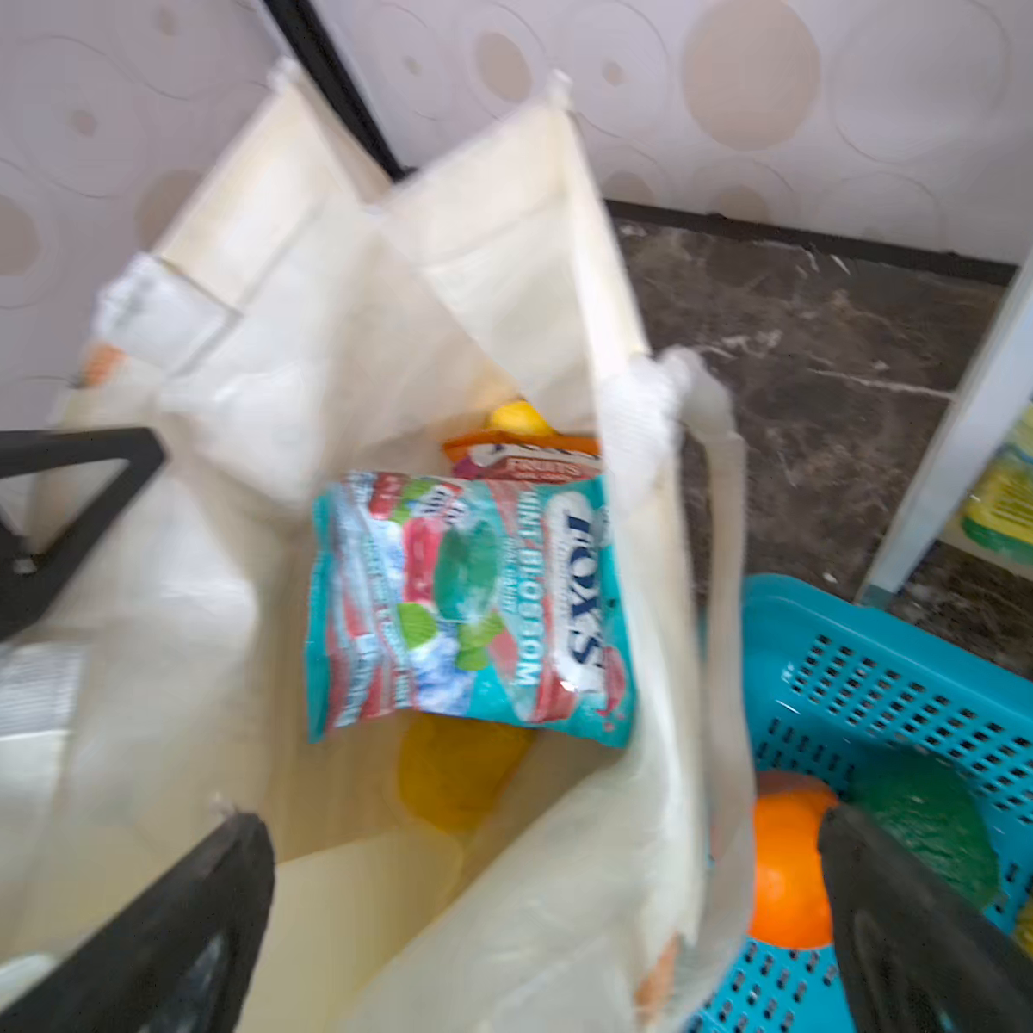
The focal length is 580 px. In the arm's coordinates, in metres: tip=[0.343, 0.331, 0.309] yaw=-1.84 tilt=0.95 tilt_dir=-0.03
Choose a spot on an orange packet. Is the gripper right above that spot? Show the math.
Orange packet: at (526, 453)
Where the gripper would land: (688, 812)
Offset right in the picture ≈ -0.073 m
Offset up in the picture ≈ 0.194 m
Picture right, in the arm's axes = (cos(yaw), sin(yaw)) = (cos(-1.84), sin(-1.84)) = (-0.266, -0.964)
Picture up, in the arm's axes = (-sin(yaw), cos(yaw)) = (0.964, -0.266)
Move = offset right × picture right + offset up × picture up = -0.073 × (-0.266, -0.964) + 0.194 × (0.964, -0.266) = (0.206, 0.019) m
New position = tip + move = (0.343, 0.331) + (0.206, 0.019) = (0.549, 0.350) m
Length of the move = √(0.206² + 0.019²) = 0.207 m
Lined up (within 0.02 m)? 0.207 ≥ 0.02, so no
